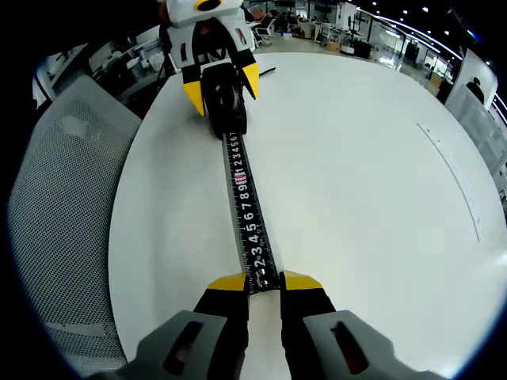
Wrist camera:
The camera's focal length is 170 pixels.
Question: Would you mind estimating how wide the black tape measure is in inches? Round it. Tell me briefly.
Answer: 1 inch wide.

